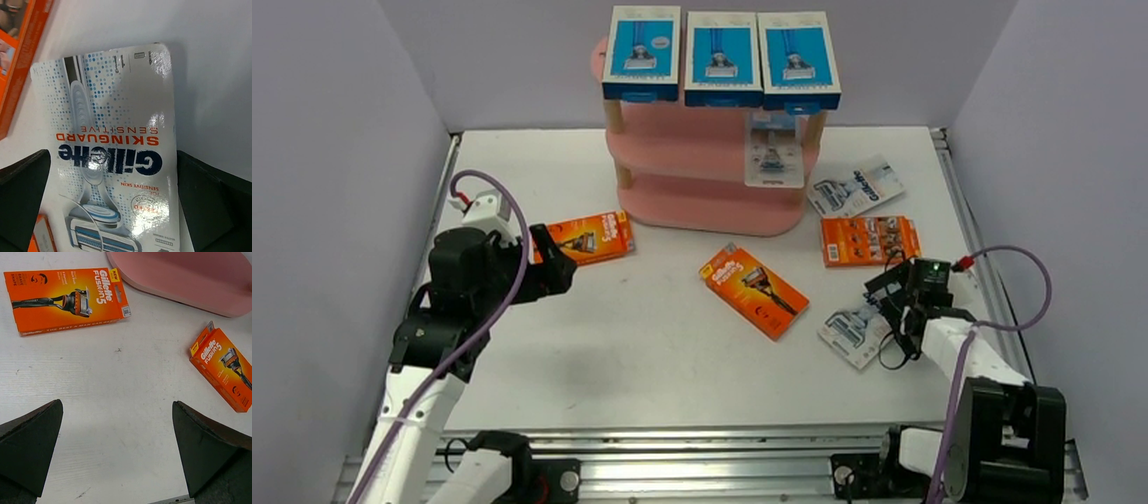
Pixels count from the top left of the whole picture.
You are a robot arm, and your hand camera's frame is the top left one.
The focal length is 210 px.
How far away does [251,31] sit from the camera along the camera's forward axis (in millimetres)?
115

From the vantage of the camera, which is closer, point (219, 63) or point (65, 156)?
point (219, 63)

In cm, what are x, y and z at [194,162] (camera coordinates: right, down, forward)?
(3.7, 2.0, 11.5)

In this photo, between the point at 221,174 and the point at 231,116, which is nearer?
the point at 221,174

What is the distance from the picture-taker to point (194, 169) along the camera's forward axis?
10.9 centimetres

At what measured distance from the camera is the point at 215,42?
4.81 inches

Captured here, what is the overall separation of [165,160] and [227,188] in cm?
5.2

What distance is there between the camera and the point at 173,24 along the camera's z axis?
0.13 m

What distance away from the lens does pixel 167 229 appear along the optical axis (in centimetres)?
14.5

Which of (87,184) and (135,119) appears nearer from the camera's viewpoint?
(135,119)

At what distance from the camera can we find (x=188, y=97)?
13.6 cm

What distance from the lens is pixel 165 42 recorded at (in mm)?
131

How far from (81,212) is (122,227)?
0.04 meters

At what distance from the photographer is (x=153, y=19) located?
0.13 m

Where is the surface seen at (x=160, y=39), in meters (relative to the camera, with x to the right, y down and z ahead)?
(0.022, -0.054, 0.131)

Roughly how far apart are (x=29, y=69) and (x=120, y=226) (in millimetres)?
153

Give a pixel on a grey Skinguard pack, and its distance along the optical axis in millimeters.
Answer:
[112, 153], 142 millimeters

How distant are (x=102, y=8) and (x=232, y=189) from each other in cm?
13.2
